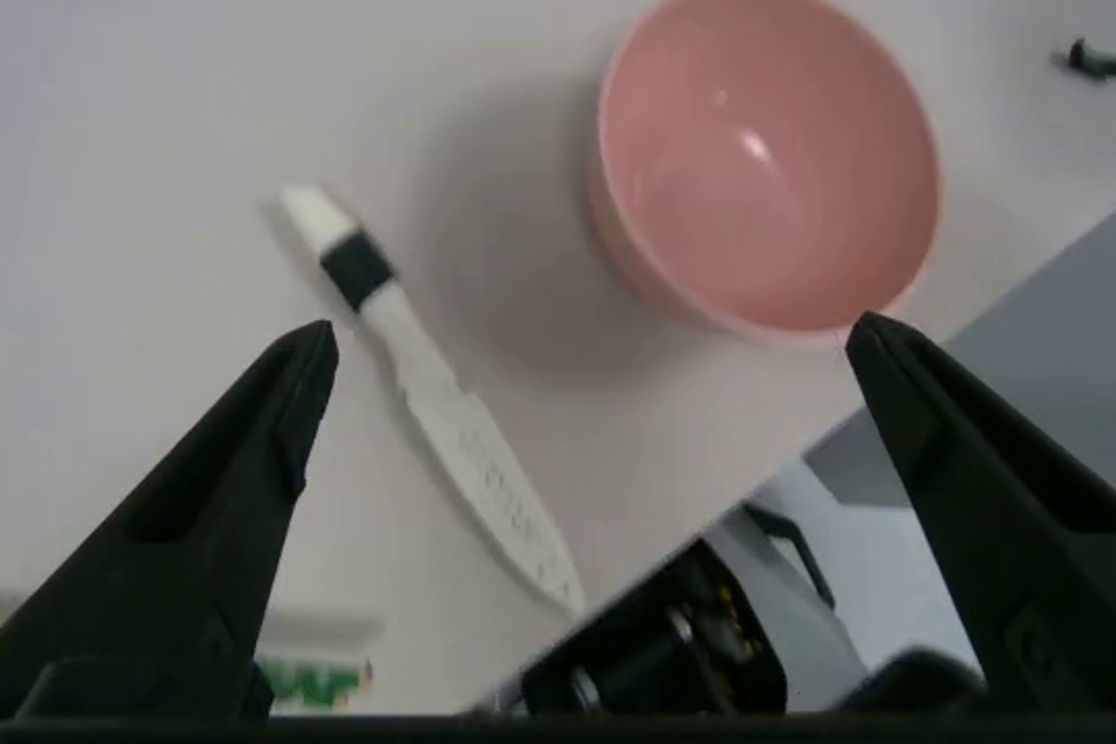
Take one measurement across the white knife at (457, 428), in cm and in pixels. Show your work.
True size ~ 21.6 cm
Edges: (300, 187), (579, 615)
Size in pixels = sqrt((579 - 300)**2 + (615 - 187)**2) = 511 px
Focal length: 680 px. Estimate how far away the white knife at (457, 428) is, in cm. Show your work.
Depth = focal length * true size / size in pixels = 680 * 21.6 / 511 = 28.7 cm
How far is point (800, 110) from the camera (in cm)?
31.5
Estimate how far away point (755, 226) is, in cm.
33.2
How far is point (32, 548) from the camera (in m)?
0.25
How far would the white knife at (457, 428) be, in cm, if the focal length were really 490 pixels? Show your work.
Depth = focal length * true size / size in pixels = 490 * 21.6 / 511 = 20.7 cm
